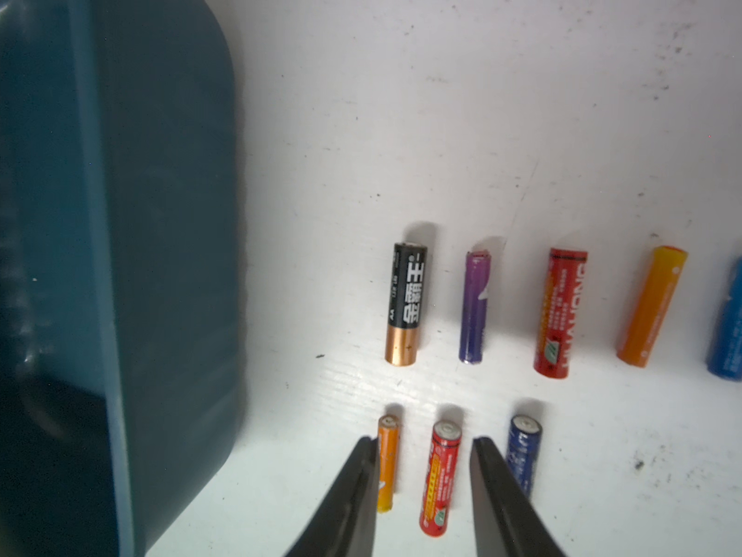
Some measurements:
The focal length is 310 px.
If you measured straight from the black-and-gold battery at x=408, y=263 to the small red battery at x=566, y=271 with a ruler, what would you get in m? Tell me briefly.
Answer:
Around 0.058 m, point to point.
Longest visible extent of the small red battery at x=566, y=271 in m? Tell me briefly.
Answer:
Roughly 0.045 m at its longest.
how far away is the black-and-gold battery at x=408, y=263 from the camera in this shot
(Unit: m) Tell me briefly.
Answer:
Maybe 0.122 m.
